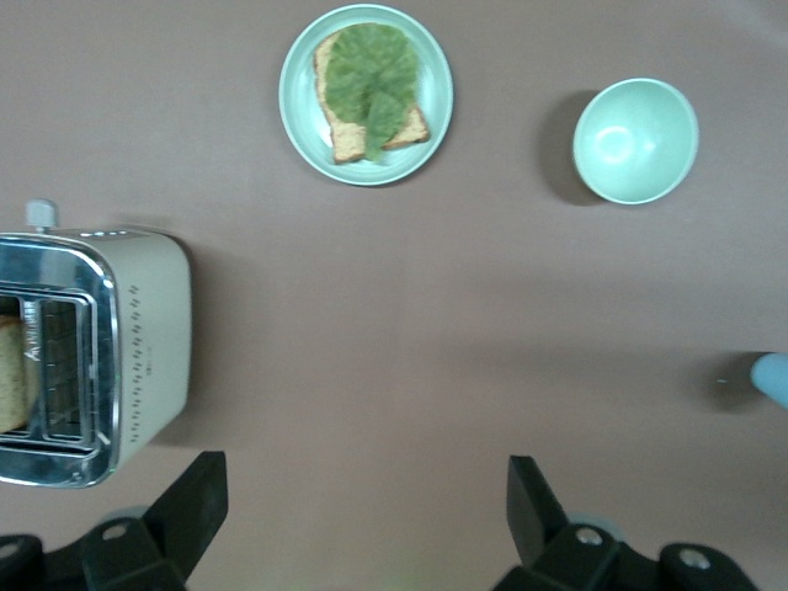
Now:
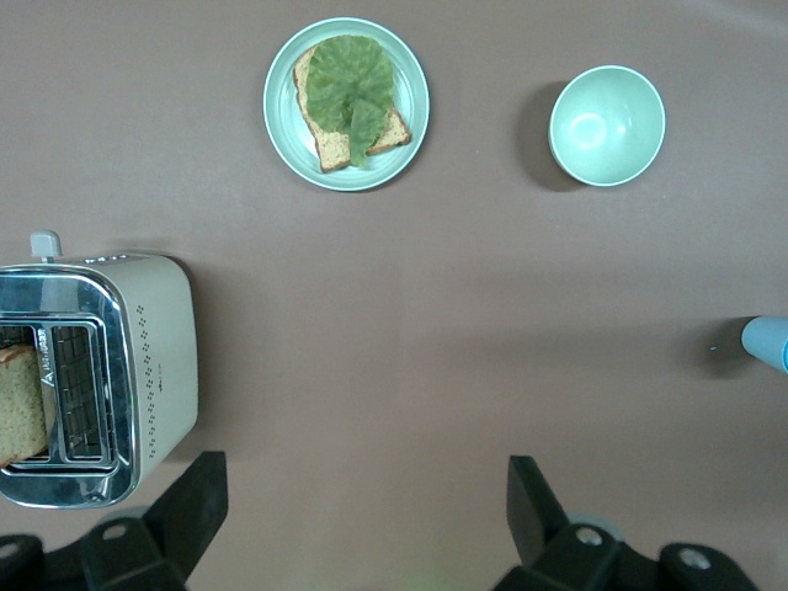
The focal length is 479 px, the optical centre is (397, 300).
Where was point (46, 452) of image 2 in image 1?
[25, 427]
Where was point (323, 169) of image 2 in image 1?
[336, 160]
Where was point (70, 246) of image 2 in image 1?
[69, 217]
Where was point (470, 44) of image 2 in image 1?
[501, 44]
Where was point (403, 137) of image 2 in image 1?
[421, 134]
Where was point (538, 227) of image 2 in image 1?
[553, 239]
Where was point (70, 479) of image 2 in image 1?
[48, 457]
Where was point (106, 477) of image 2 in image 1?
[85, 458]
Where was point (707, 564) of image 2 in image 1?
on the gripper
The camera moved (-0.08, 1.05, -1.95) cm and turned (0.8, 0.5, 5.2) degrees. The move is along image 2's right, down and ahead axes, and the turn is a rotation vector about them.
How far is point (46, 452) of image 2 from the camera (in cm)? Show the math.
In image 1: (25, 427)
Lens distortion: small
With the camera's turn undone = (25, 427) rotated by (-0.8, -0.5, -5.2) degrees = (30, 469)
Shift in y = 469 - 452 = 17 px
Pixels from centre = 469 - 300 = 169 px
Depth = (focal length * move down - pixels from centre * move ahead) / shift = (479 * 1.05 - 169 * (-1.95)) / 17 = (502.95 - (-329.55)) / 17 = 832.5 / 17 = 49.0 cm
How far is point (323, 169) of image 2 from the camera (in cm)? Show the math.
In image 1: (336, 160)
Lens distortion: small
With the camera's turn undone = (336, 160) rotated by (-0.8, -0.5, -5.2) degrees = (320, 173)
Shift in y = 173 - 169 = 4 px, too small to triangulate
Depth by eye ≈ 58.4 cm
